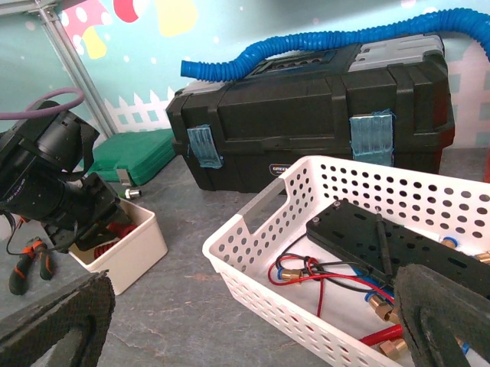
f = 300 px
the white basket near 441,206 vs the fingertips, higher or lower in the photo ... Higher.
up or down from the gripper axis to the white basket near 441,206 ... Down.
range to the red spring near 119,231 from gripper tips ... 37.3 centimetres.
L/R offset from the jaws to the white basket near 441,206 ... Right by 20.8 centimetres.
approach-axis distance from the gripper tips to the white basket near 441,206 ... 20.4 centimetres.
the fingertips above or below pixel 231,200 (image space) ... Below.
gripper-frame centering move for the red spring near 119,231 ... Left by 18.2 centimetres, down by 18.0 centimetres.
